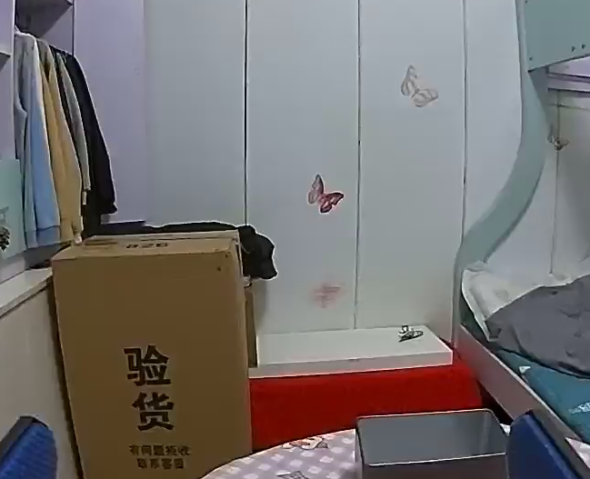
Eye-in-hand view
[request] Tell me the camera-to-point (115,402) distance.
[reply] About 1.28 meters
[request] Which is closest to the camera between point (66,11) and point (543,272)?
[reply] Point (66,11)
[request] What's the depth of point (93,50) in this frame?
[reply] About 1.73 meters
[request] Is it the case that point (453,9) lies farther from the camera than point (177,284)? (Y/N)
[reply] Y
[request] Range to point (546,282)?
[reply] About 2.00 meters
